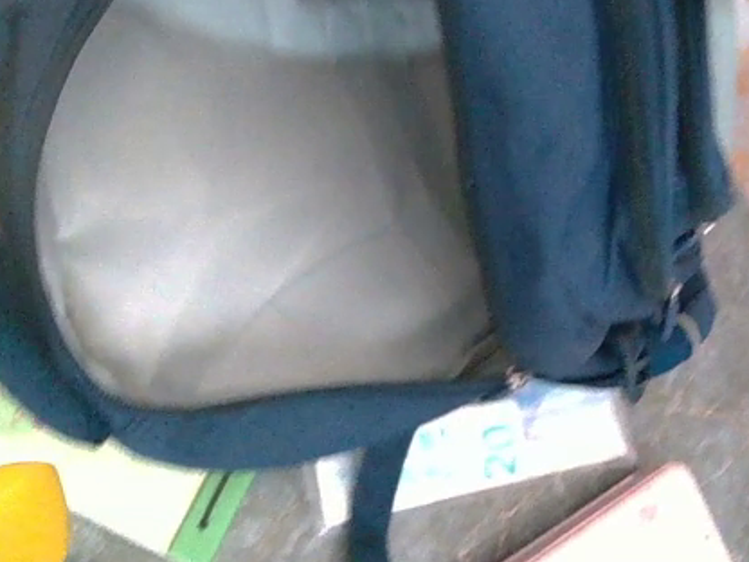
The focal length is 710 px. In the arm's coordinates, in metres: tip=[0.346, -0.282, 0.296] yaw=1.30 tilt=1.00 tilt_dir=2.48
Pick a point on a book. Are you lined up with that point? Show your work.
Book: pixel (173, 512)
Going straight down, the gripper lands at: (102, 532)
Error right in the image ~ 0.029 m
Error up in the image ~ 0.009 m
Image right, in the arm's axes = (cos(yaw), sin(yaw)) = (cos(1.30), sin(1.30)) = (0.267, 0.964)
Image up, in the arm's axes = (-sin(yaw), cos(yaw)) = (-0.964, 0.267)
Move = error right * image right + error up * image up = 0.029 * (0.267, 0.964) + 0.009 * (-0.964, 0.267) = (-0.001, 0.030) m
Goal = tip + move = (0.346, -0.282) + (-0.001, 0.030) = (0.345, -0.252) m
Distance to move = sqrt((-0.001)**2 + 0.030**2) = 0.030 m
Lined up (within 0.02 m)? 0.030 >= 0.02, so no
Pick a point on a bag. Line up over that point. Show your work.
Bag: pixel (330, 112)
Going straight down, the gripper lands at: (102, 532)
Error right in the image ~ 0.055 m
Error up in the image ~ 0.175 m
Image right, in the arm's axes = (cos(yaw), sin(yaw)) = (cos(1.30), sin(1.30)) = (0.267, 0.964)
Image up, in the arm's axes = (-sin(yaw), cos(yaw)) = (-0.964, 0.267)
Move = error right * image right + error up * image up = 0.055 * (0.267, 0.964) + 0.175 * (-0.964, 0.267) = (-0.154, 0.100) m
Goal = tip + move = (0.346, -0.282) + (-0.154, 0.100) = (0.192, -0.182) m
Distance to move = sqrt((-0.154)**2 + 0.100**2) = 0.184 m
Lined up before moving (within 0.02 m)? 0.184 >= 0.02, so no
